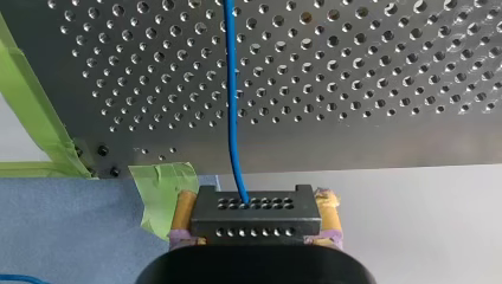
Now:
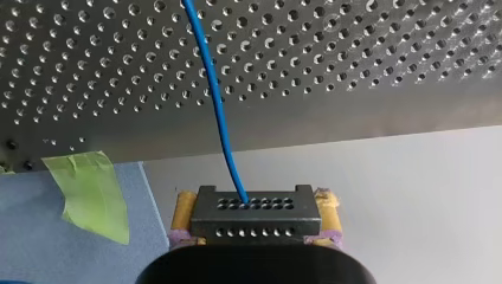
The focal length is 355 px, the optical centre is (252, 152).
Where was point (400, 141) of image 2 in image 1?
[501, 169]
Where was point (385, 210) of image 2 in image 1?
[469, 240]
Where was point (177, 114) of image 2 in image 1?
[271, 129]
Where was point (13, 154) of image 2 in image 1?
[102, 160]
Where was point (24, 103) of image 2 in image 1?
[122, 111]
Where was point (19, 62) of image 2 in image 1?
[126, 70]
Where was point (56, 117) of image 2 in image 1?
[150, 126]
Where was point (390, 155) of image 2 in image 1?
[487, 183]
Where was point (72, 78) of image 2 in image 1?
[175, 89]
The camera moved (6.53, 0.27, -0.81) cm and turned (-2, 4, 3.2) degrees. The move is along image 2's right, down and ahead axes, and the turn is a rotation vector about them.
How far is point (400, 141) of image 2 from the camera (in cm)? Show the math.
In image 1: (501, 169)
Lens distortion: small
With the camera's turn undone = (501, 169) rotated by (2, -4, -3.2) degrees = (466, 143)
Parallax in x = 466 - 400 = 66 px
Pixels from centre = 466 - 252 = 214 px
Depth = (focal length * move right - pixels from centre * move ahead) / parallax = (355 * 6.53 - 214 * (-0.81)) / 66 = (2318.15 - (-173.34)) / 66 = 2491.49 / 66 = 37.7 cm
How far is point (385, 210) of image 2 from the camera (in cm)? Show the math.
In image 1: (469, 240)
Lens distortion: small
With the camera's turn undone = (469, 240) rotated by (2, -4, -3.2) degrees = (439, 213)
Parallax in x = 439 - 385 = 54 px
Pixels from centre = 439 - 252 = 187 px
Depth = (focal length * move right - pixels from centre * move ahead) / parallax = (355 * 6.53 - 187 * (-0.81)) / 54 = (2318.15 - (-151.47)) / 54 = 2469.62 / 54 = 45.7 cm
